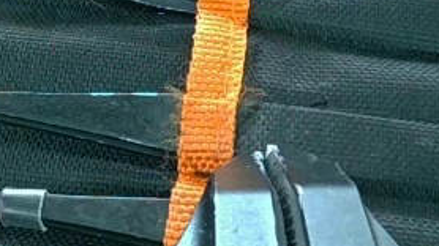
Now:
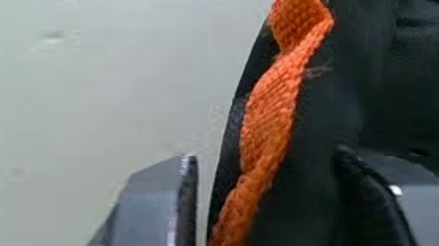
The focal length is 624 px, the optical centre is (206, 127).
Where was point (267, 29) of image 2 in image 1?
out of view
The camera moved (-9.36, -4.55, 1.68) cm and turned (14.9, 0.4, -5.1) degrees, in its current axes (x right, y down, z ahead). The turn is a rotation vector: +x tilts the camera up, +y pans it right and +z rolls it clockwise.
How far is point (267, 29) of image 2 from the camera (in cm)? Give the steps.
Match in image 1: out of view, so can't triangulate
Depth by eye ≈ 11.0 cm
